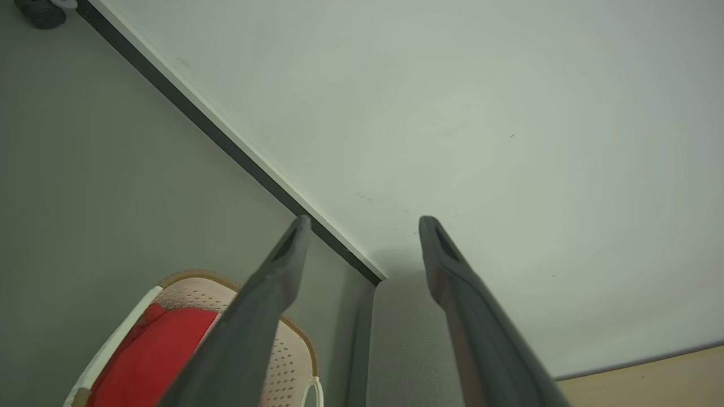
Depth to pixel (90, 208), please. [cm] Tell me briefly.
Pixel (90, 208) sits about 41.3 centimetres away.
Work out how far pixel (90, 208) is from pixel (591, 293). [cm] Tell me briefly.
About 134.0 centimetres.
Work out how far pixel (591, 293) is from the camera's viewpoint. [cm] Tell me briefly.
The depth is 90.9 centimetres.
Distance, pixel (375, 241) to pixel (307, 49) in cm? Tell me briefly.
Roughly 51.6 centimetres.
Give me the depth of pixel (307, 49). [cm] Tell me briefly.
About 51.5 centimetres.
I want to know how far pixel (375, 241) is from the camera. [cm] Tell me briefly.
Roughly 81.3 centimetres.
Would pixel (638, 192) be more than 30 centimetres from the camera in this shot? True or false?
true
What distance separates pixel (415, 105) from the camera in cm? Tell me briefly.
Its depth is about 57.4 centimetres.
